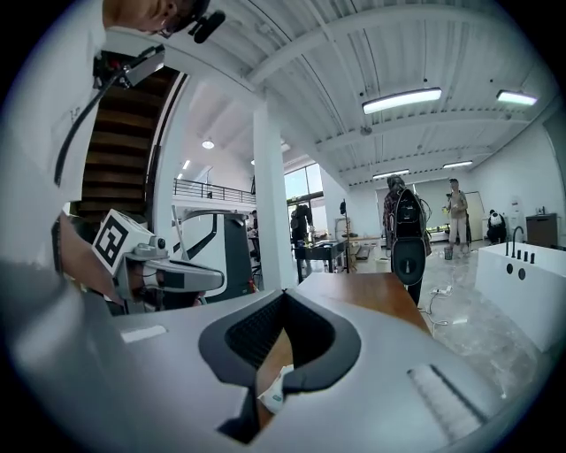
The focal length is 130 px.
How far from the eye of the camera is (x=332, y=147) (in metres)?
2.398

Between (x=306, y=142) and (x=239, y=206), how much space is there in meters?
6.025

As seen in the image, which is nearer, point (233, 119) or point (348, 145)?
point (348, 145)

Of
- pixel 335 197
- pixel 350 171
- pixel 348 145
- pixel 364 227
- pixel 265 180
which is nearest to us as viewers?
pixel 265 180

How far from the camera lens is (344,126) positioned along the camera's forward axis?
2059 millimetres

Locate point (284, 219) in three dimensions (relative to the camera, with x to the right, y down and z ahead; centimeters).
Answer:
(-0.1, -3.6, 127.1)

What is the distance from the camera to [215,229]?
1.182 metres

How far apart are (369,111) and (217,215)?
226.0 cm

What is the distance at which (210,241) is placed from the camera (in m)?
1.138

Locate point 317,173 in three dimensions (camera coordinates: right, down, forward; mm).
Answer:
(1743, -2591, 6586)

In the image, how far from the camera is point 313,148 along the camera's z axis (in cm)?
247.6

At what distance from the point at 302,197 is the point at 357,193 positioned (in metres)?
2.889

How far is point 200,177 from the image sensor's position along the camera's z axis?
20.920 ft

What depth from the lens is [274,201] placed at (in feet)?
3.915

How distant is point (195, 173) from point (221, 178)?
58.33 inches

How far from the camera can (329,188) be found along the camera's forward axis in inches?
232.71

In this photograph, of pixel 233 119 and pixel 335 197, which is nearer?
pixel 233 119

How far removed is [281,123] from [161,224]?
1870mm

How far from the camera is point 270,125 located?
4.179 feet

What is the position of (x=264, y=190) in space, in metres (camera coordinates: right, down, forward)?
(-0.188, -0.317, 1.252)

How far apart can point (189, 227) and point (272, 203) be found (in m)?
0.808

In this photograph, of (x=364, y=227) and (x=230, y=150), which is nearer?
(x=364, y=227)

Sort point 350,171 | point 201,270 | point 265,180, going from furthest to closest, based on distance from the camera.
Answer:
point 350,171 > point 265,180 > point 201,270
